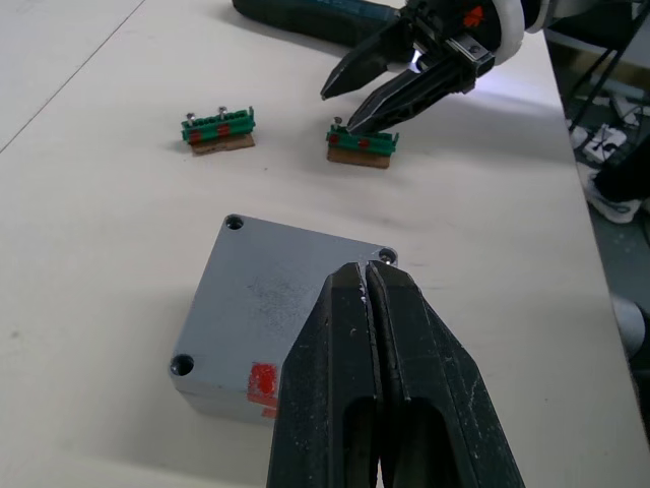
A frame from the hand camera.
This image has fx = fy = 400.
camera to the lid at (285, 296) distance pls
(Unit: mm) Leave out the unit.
152
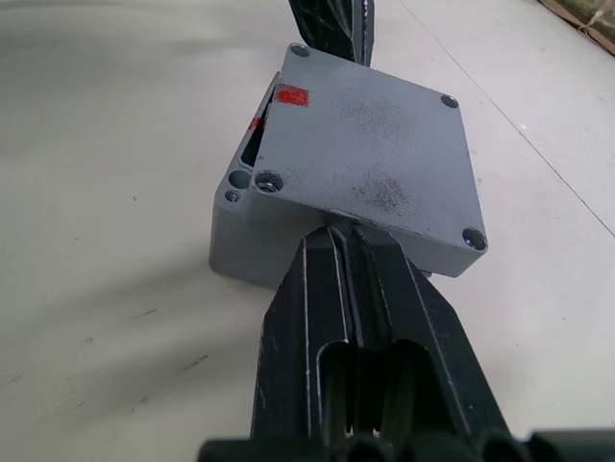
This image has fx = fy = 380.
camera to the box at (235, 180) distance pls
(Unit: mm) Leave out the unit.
110
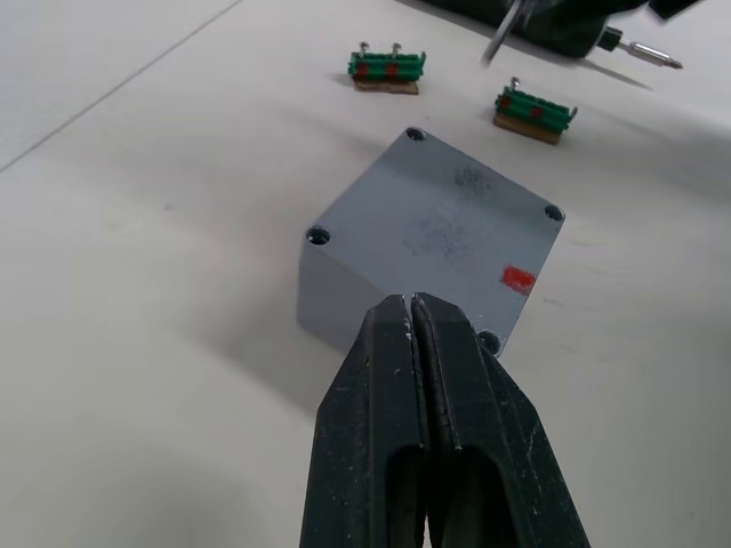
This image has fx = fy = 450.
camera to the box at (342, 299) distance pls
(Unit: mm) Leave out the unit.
156
